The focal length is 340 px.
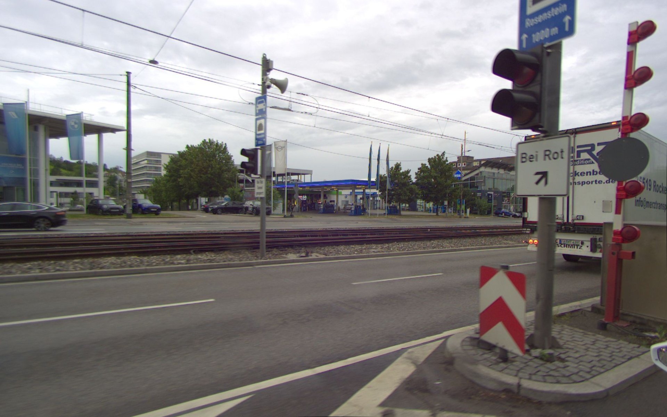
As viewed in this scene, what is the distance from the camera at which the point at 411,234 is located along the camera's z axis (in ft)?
61.7

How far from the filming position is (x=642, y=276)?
15.9 feet

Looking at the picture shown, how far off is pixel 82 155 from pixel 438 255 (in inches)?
1170

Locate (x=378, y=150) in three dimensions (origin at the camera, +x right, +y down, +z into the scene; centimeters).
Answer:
(609, -831, 4864)

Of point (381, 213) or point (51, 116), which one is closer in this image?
point (51, 116)

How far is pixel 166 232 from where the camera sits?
15.1 meters

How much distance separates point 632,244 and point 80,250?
39.6ft

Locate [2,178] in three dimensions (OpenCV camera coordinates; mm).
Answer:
(-29993, -2809, 30743)

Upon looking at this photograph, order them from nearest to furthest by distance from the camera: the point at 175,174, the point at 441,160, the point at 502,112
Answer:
the point at 502,112, the point at 441,160, the point at 175,174

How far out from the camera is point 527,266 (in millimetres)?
10380

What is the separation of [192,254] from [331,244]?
217 inches

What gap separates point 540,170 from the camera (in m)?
3.60

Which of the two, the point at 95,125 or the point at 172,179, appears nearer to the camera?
the point at 95,125

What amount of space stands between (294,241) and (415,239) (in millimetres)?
6489

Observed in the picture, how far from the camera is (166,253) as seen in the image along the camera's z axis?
32.8 feet

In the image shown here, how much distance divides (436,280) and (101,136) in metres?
41.8

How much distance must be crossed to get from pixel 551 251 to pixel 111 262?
11.8 metres

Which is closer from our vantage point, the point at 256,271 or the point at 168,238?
the point at 256,271

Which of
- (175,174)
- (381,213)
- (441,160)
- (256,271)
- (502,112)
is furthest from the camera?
(175,174)

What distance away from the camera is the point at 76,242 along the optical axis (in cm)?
1130

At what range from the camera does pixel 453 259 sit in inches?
462

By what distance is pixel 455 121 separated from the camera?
3859 mm

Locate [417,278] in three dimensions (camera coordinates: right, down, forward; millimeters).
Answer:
(1915, 1535, 8087)
